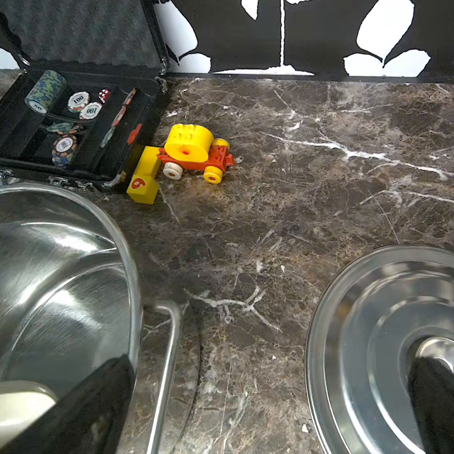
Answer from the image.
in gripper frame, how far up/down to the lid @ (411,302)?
In the tool frame, the vertical correction needed to align with the lid @ (411,302) is 14.6 centimetres down.
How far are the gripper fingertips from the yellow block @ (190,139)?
Measured at the fingertips, my distance to the yellow block @ (190,139) is 34.0 centimetres.
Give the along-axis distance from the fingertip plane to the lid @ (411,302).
For the fingertips to be even with the lid @ (411,302), the arm must advance 18.1 centimetres.
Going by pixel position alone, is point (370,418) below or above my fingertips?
In the image, point (370,418) is below the fingertips.
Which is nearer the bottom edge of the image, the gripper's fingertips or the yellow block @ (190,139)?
The gripper's fingertips are closer to the bottom edge than the yellow block @ (190,139).
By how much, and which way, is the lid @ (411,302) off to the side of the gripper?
For the fingers to line up with the lid @ (411,302), the hand should shift 16.1 centimetres right.
